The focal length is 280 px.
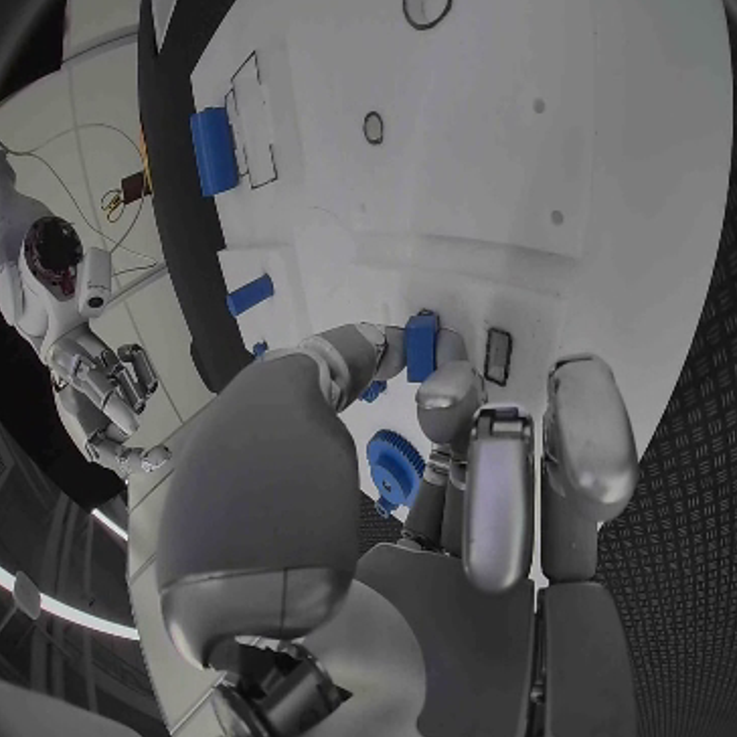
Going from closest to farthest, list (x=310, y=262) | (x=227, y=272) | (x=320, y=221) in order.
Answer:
(x=320, y=221) < (x=310, y=262) < (x=227, y=272)

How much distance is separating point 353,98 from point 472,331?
104 mm

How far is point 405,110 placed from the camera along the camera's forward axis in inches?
3.74

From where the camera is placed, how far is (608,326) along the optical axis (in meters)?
0.079

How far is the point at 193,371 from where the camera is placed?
1.849 metres

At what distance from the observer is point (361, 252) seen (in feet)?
0.502

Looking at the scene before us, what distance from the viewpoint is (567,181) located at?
0.067 meters

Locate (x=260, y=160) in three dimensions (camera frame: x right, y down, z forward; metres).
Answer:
(-0.071, -0.107, 0.155)

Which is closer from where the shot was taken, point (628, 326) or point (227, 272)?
point (628, 326)

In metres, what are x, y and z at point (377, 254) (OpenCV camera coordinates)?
(0.004, -0.049, 0.145)

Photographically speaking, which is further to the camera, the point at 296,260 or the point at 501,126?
the point at 296,260

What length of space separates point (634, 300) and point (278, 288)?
0.728 feet

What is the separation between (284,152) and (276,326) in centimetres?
12.6

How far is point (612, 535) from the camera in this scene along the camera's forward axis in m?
0.103

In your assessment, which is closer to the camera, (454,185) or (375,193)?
(454,185)

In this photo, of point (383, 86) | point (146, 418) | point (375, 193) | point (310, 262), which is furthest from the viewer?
point (146, 418)

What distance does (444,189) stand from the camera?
10.0cm

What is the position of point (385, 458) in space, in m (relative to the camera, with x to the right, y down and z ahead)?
(0.012, 0.054, 0.202)

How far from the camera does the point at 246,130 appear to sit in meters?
0.158

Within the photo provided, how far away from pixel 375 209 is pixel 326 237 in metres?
0.052

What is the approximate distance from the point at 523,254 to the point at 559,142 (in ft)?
0.121

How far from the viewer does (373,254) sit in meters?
0.147
